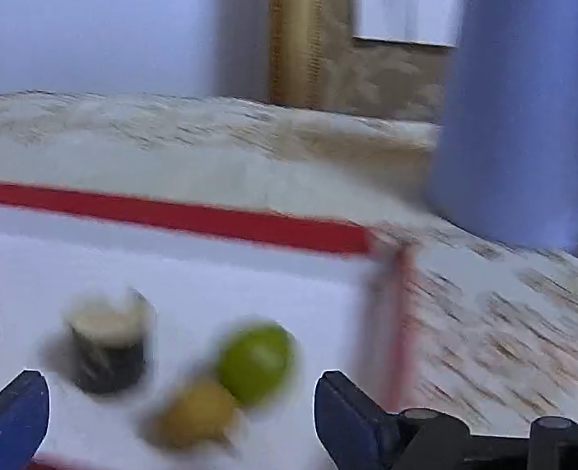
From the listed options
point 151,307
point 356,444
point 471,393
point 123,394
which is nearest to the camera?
point 356,444

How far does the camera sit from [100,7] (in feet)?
3.03

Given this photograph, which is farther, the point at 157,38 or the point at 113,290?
the point at 157,38

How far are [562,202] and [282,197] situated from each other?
202 mm

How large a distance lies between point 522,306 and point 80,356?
9.51 inches

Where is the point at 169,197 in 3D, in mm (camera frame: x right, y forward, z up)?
(-87, 441, 28)

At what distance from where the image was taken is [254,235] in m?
0.34

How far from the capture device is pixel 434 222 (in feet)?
1.43

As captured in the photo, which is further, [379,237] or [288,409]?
[379,237]

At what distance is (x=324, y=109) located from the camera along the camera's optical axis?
0.94m

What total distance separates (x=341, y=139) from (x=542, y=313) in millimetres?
308

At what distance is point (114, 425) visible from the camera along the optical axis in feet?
0.75

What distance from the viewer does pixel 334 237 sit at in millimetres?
333

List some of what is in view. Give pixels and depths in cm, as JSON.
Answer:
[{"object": "dark cut stub", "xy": [109, 344], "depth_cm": 22.9}, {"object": "blue kettle", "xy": [552, 75], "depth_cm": 36.2}, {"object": "brownish fruit", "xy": [196, 412], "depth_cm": 21.0}, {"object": "green fruit", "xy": [256, 363], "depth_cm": 23.3}]

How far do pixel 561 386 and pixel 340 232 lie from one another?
142 millimetres

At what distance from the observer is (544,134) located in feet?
1.23

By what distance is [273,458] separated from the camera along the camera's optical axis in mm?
223

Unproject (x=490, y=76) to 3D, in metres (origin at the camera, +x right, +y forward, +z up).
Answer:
(0.137, 0.387, 0.104)
